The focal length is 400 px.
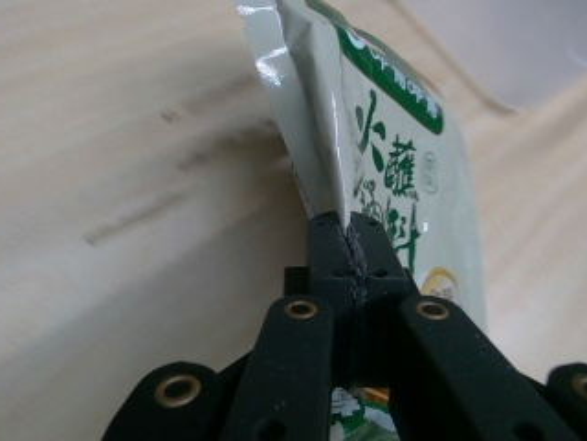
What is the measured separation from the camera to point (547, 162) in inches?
9.00

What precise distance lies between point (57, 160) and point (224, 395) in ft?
0.457

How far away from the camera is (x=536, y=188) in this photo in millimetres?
218

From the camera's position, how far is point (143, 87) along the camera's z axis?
0.594 ft

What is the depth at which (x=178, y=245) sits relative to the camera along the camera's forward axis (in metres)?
0.157

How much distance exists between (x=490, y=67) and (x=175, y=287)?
0.747 feet

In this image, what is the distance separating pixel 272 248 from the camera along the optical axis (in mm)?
166

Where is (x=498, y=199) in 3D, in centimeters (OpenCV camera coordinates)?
(10.9, -1.1, 20.8)

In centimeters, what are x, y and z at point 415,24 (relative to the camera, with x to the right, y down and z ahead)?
(7.6, -12.1, 24.4)

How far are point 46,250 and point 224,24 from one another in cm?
13.8

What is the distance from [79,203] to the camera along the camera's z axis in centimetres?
15.4

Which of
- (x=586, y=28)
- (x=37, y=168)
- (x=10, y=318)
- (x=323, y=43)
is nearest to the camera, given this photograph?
(x=323, y=43)

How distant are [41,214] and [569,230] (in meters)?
0.253

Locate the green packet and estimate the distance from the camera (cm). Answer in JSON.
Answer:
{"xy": [386, 138], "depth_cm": 13.5}

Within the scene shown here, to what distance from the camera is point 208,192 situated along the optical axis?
16.9 centimetres

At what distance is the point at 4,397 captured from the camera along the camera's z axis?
0.125 m

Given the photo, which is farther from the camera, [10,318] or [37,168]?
[37,168]

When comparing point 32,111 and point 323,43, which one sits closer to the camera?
point 323,43
